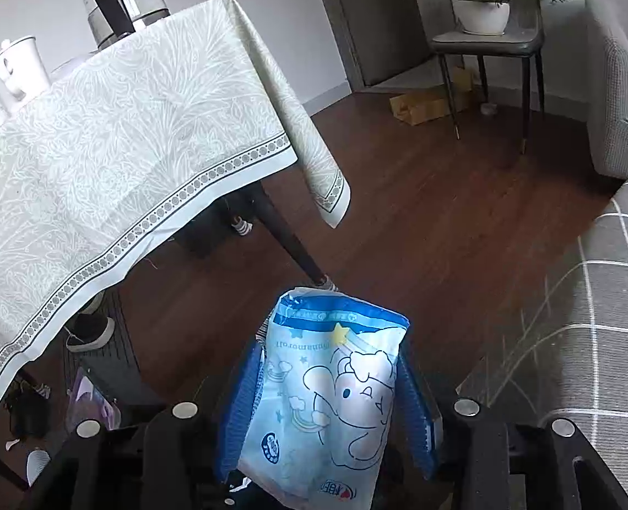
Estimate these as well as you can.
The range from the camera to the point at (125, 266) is 421 mm.
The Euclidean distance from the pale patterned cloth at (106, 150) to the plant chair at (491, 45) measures 1170 mm.
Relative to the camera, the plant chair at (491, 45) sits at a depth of 881 mm.
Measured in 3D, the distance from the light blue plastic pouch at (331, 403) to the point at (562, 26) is 1612 mm.
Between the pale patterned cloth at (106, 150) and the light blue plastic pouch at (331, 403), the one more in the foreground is the light blue plastic pouch.
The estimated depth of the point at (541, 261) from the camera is 719 mm.
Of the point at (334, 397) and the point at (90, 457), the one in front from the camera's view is the point at (90, 457).
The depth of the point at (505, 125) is 1247 mm.
